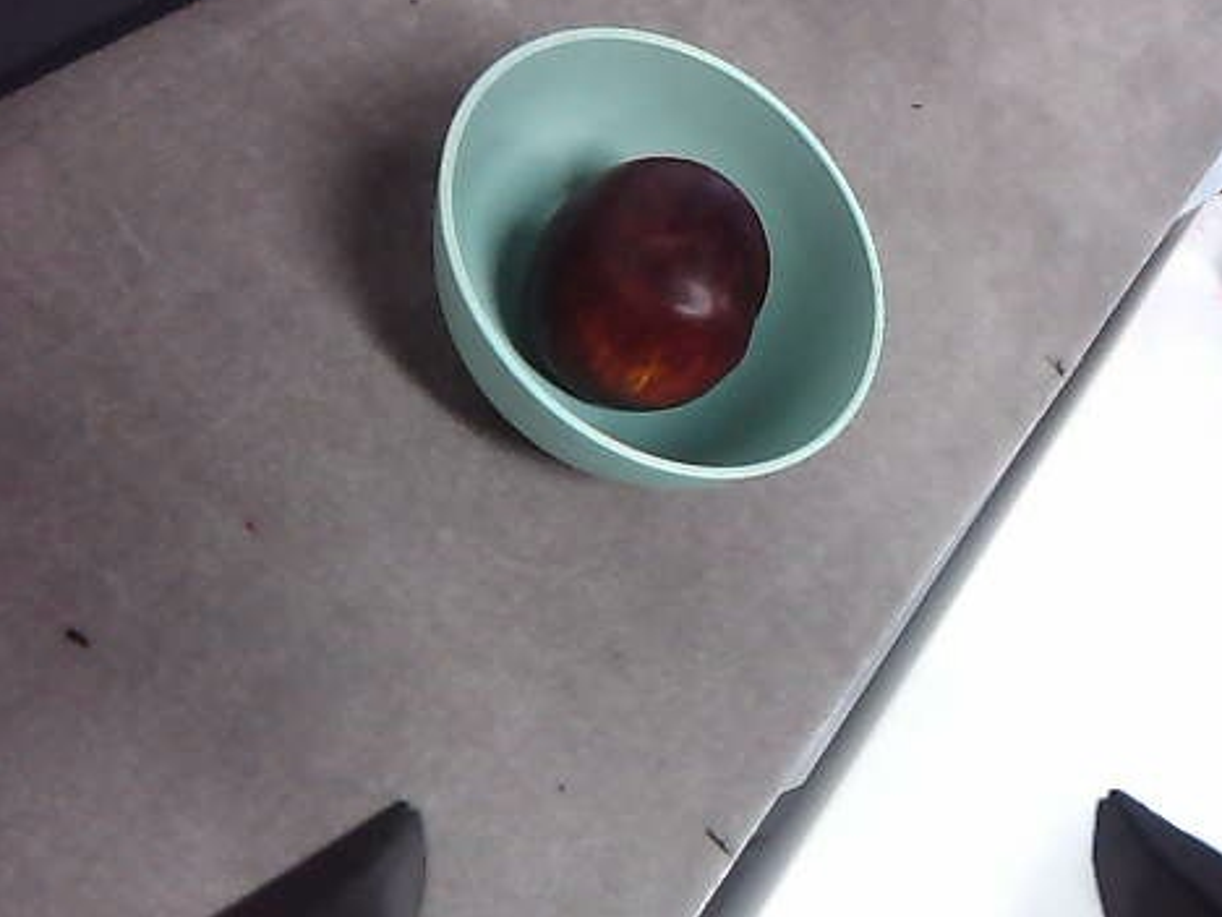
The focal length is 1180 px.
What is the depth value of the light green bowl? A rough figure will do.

32 cm.

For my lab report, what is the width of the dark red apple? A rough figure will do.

6 cm.

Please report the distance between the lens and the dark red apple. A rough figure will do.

29 cm.

